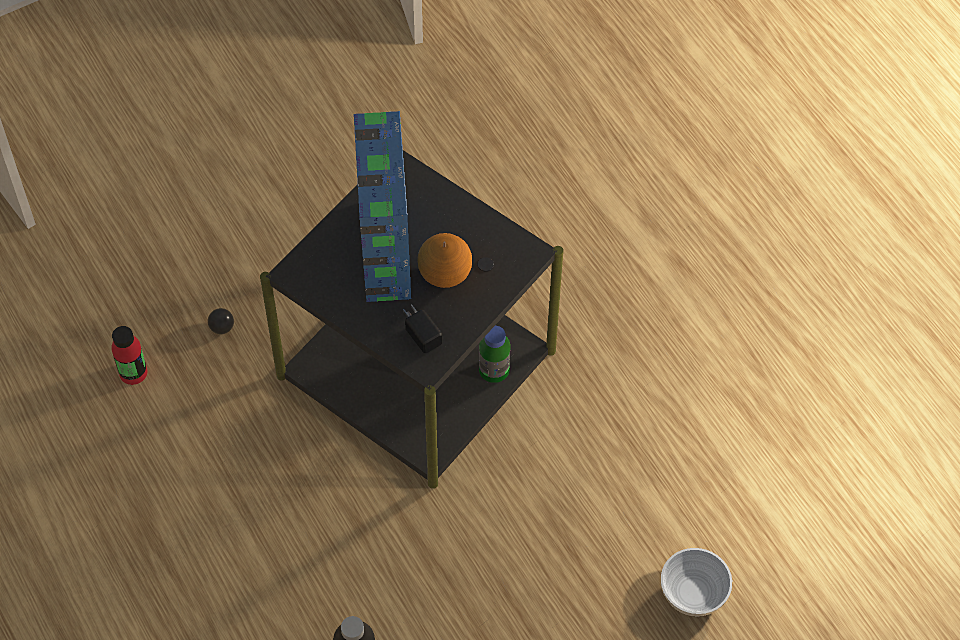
Tell me the width of the box in the real world.
A: 0.06 meters
B: 0.04 meters
C: 0.09 meters

A: 0.06 meters

How long is the box at its longest point?
A: 0.41 meters
B: 0.26 meters
C: 0.16 meters

B: 0.26 meters

From where this photo was taken, how far away is the bottle seen at (128, 356)?
A: 2.86 meters
B: 1.37 meters
C: 0.65 meters
D: 5.99 meters

A: 2.86 meters

